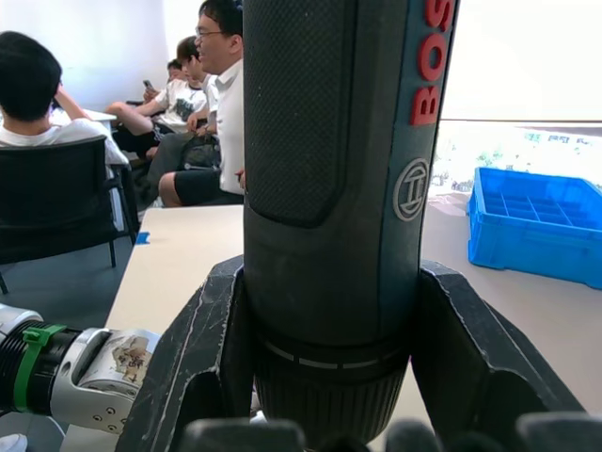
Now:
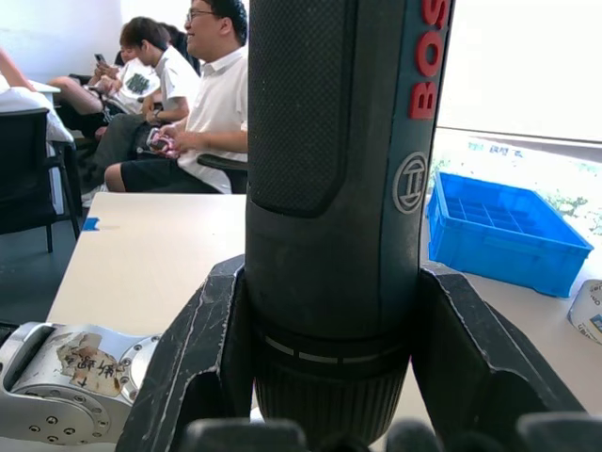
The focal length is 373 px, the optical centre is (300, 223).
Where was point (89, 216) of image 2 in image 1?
[141, 230]
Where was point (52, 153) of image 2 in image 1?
[111, 176]
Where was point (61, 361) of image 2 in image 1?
[115, 360]
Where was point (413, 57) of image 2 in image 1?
on the gripper
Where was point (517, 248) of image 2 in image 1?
[563, 241]
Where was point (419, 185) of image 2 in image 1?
on the gripper
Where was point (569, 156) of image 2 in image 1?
out of view
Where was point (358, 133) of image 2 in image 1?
on the gripper
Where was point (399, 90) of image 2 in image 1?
on the gripper
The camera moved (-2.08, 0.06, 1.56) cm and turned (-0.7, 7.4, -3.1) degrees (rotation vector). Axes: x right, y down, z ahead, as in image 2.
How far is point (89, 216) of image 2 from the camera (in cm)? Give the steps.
Match in image 1: (141, 230)
Lens distortion: small
With the camera's turn undone = (141, 230) rotated by (0.7, -7.4, 3.1) degrees = (80, 215)
Shift in x = 80 - 89 = -9 px, too small to triangulate
Depth by eye: about 58.1 cm
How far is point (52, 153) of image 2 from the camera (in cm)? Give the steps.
Match in image 1: (111, 176)
Lens distortion: small
With the camera's turn undone = (111, 176) rotated by (0.7, -7.4, 3.1) degrees = (49, 155)
Shift in x = 49 - 52 = -3 px, too small to triangulate
Depth by eye: about 123.3 cm
